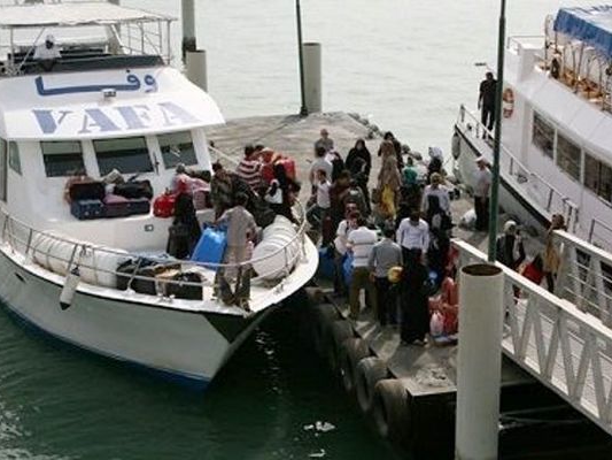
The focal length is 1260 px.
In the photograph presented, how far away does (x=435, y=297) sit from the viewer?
1496cm

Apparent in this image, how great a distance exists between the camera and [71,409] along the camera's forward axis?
14987mm

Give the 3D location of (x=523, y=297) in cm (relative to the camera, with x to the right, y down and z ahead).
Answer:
(247, 76, 1437)

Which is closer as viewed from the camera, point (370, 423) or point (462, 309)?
point (462, 309)

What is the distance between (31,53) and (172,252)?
4.83m

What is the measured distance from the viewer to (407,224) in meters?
14.2

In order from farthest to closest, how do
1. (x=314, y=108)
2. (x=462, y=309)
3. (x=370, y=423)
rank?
(x=314, y=108) → (x=370, y=423) → (x=462, y=309)

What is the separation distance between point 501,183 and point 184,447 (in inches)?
280

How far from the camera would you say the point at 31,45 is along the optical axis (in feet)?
64.4

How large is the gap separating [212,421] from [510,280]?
4.02 metres

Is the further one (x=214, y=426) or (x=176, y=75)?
(x=176, y=75)

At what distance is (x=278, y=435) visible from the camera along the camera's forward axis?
47.3ft

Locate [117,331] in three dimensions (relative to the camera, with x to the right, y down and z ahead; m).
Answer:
(-2.29, 1.23, 15.28)

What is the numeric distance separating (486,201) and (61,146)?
19.3 ft

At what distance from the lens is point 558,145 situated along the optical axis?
58.5ft

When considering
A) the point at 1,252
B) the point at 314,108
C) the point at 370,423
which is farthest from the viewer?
the point at 314,108

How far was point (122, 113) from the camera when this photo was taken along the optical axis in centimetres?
1717

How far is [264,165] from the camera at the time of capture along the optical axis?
56.8 ft

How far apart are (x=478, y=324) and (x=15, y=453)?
564cm

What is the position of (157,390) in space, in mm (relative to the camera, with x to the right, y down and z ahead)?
(-1796, 1942, 15268)

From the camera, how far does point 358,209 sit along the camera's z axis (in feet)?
50.9

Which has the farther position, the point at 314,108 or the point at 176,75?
the point at 314,108

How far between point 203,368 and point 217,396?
0.55 meters
